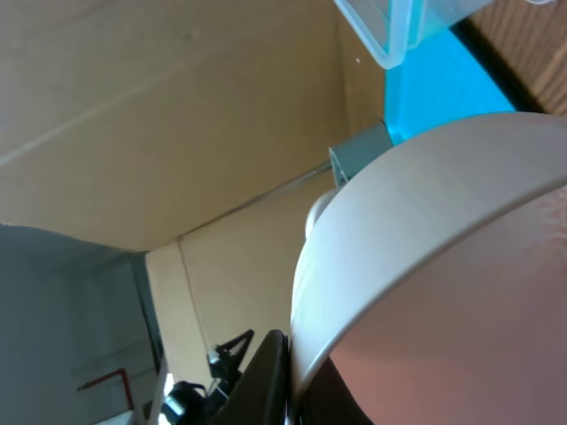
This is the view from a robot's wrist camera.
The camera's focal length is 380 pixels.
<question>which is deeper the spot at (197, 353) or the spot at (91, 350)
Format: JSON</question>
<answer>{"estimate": "spot at (91, 350)"}</answer>
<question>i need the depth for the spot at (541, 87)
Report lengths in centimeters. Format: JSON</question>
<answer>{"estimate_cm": 25.4}</answer>
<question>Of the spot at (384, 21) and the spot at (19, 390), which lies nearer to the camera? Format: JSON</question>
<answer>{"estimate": "spot at (384, 21)"}</answer>
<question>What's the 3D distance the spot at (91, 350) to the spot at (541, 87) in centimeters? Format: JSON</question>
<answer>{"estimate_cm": 316.2}</answer>
